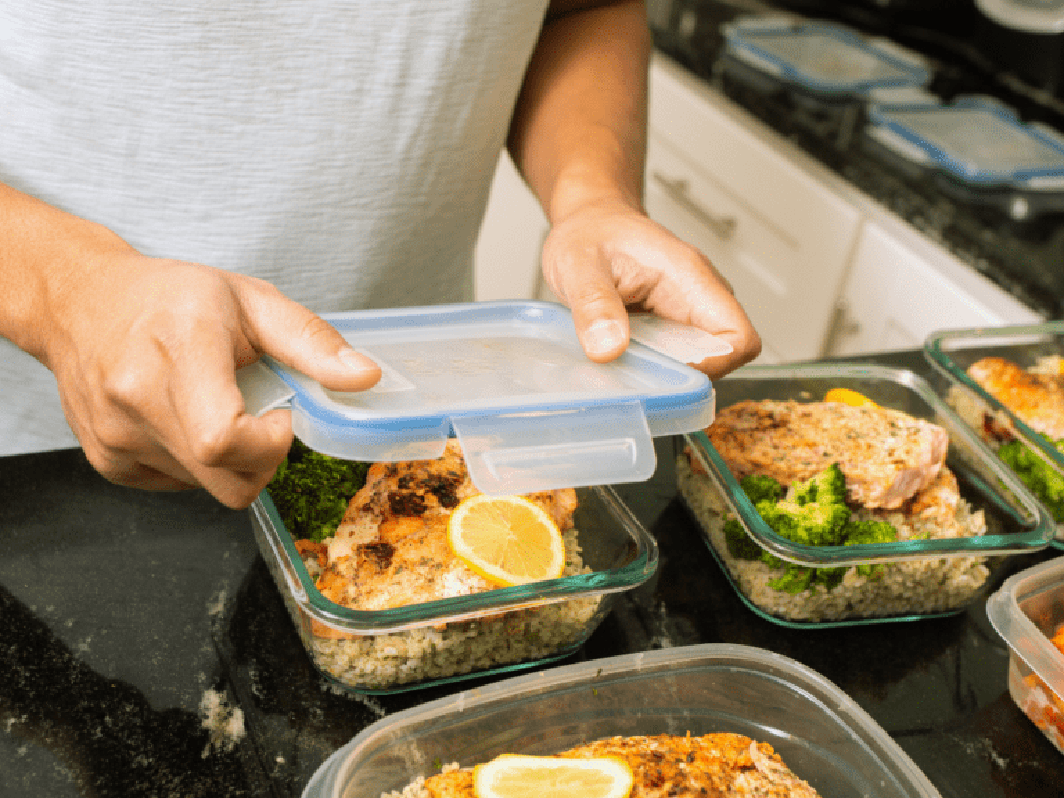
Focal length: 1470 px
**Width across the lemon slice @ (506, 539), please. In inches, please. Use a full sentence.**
Side to side, the width of the lemon slice @ (506, 539) is about 2.2 inches.

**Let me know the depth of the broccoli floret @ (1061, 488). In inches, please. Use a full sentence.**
The distance between the lens and the broccoli floret @ (1061, 488) is 30.5 inches.

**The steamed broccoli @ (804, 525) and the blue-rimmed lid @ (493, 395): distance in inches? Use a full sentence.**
The real-world distance between the steamed broccoli @ (804, 525) and the blue-rimmed lid @ (493, 395) is approximately 7.4 inches.

